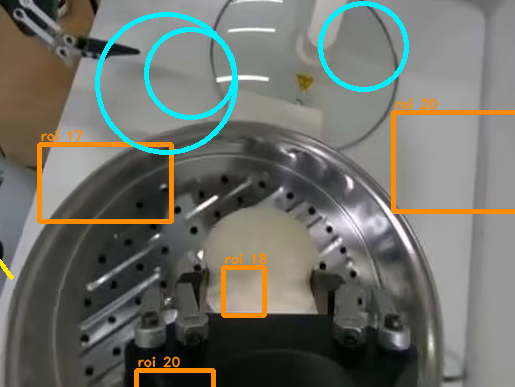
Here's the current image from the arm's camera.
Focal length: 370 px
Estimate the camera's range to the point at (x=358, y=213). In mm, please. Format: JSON {"estimate_mm": 310}
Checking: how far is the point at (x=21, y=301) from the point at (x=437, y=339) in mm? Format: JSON {"estimate_mm": 285}
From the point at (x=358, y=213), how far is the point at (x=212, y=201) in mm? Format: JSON {"estimate_mm": 125}
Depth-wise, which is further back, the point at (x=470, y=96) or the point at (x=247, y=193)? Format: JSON {"estimate": "point at (x=470, y=96)"}
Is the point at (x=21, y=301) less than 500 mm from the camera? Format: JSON {"estimate": true}
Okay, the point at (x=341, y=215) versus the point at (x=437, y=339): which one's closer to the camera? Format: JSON {"estimate": "point at (x=437, y=339)"}
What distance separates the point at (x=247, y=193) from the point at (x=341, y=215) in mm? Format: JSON {"estimate_mm": 84}
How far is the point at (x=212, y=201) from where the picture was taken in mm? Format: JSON {"estimate_mm": 328}
